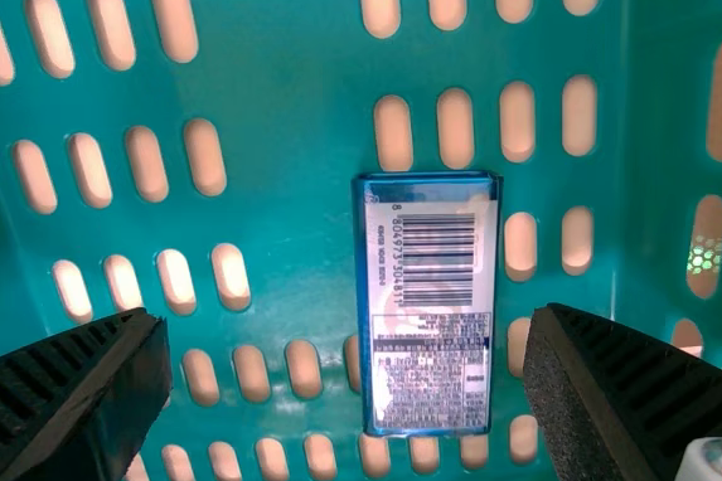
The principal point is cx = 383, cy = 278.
1. Could you estimate the x, y, z coordinates of the barcode relative to the camera? I'd like them in millimetres, and the axes are x forward, y left, z up.
140, -16, 10
